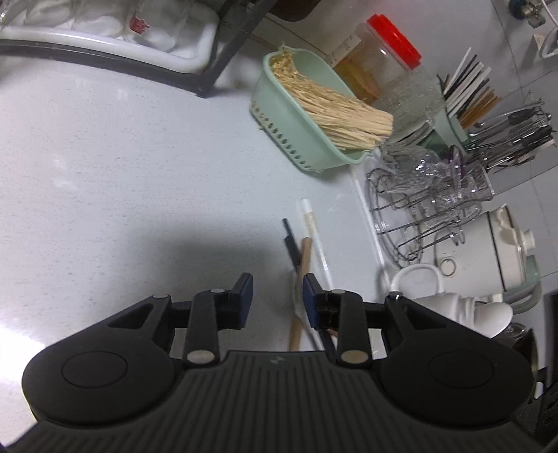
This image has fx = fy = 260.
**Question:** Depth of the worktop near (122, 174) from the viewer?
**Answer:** 15.5 centimeters from the camera.

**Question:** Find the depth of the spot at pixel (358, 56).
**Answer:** The spot at pixel (358, 56) sits about 26.4 centimeters away.

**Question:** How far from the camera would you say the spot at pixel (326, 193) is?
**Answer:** 28.4 centimeters from the camera.

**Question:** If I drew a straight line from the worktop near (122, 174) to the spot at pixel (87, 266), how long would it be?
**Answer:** It's about 6.7 centimeters.

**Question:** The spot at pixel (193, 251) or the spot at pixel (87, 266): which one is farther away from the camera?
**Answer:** That would be the spot at pixel (193, 251).

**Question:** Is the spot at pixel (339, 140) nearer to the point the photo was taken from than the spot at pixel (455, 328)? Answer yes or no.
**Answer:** no

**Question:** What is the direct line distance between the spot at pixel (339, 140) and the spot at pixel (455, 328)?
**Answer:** 22.0 centimeters or so.

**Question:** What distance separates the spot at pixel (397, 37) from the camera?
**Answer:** The depth is 22.9 centimeters.

